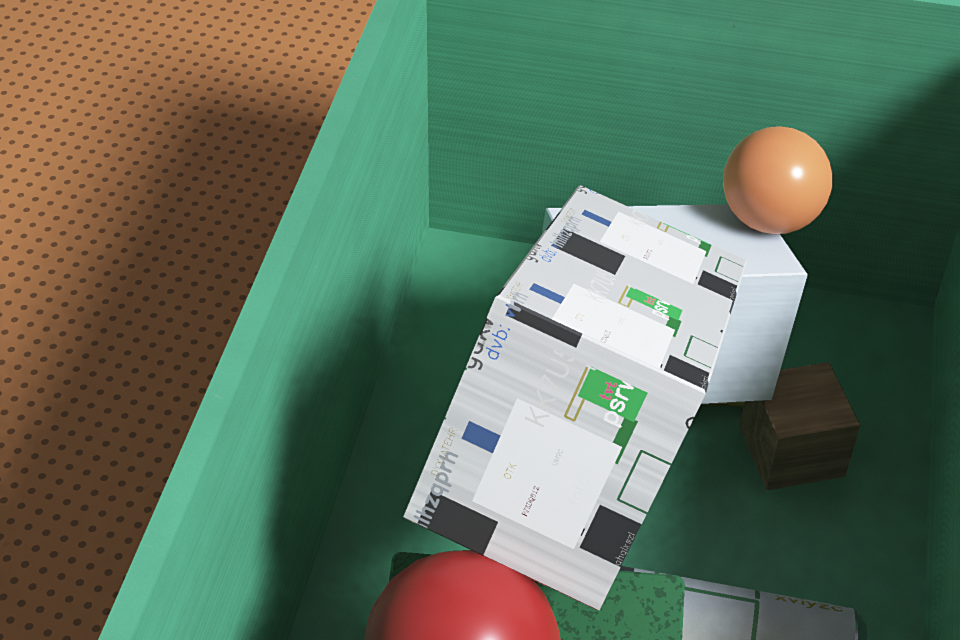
I'm trying to tell which is farther from the camera, the ball seen at (x=777, y=180) or the box seen at (x=579, y=395).
The ball
Quick one: point (x=600, y=415) or point (x=882, y=258), which is farther out from the camera?
Point (x=882, y=258)
How far into the scene is the cube seen at (x=801, y=428), counting from the camera (meters)?
Around 0.668 m
Point (x=300, y=214) — depth (meters)?
Around 0.559 m
I'm wondering how far the box seen at (x=579, y=395) is from the ball seen at (x=777, y=180). (in meters)
Around 0.192 m
does the camera sit more than 2 m from point (x=357, y=518)
True or false?
False
Give me the direct distance from point (x=295, y=29) to the cube seen at (x=801, y=428). (in meters)
Around 0.396 m
